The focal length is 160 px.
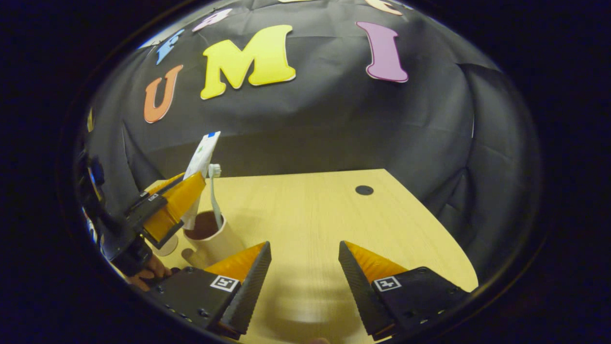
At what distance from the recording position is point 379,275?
0.072m

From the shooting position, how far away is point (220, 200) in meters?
0.408

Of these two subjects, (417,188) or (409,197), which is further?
(417,188)

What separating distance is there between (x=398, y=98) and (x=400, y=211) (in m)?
0.411

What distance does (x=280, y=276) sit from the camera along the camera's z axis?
0.183 meters

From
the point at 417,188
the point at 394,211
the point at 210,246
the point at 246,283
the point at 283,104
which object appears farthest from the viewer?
the point at 417,188

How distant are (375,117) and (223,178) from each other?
0.599 meters

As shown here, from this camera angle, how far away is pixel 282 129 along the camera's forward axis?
486 millimetres

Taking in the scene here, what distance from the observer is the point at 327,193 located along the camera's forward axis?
0.412 metres

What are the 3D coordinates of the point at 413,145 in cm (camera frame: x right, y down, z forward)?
(39.8, -12.5, 49.1)

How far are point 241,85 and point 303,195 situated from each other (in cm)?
44.2

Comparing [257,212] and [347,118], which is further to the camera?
[347,118]

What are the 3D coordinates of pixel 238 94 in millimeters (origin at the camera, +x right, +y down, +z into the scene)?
(-214, -292, 436)

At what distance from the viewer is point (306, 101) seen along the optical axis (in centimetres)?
44.3

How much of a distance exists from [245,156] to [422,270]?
0.561 metres

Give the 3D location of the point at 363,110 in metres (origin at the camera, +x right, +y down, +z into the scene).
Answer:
(0.181, -0.224, 0.452)

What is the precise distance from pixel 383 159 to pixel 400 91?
29.1 centimetres

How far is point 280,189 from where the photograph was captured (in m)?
0.446

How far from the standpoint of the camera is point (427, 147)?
19.35 inches

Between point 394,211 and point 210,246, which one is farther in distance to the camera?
point 394,211

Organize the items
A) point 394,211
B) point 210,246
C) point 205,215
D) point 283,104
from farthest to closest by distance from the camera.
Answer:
point 283,104 → point 394,211 → point 205,215 → point 210,246

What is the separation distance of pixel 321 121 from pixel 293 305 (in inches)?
19.88

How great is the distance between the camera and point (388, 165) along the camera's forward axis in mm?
534
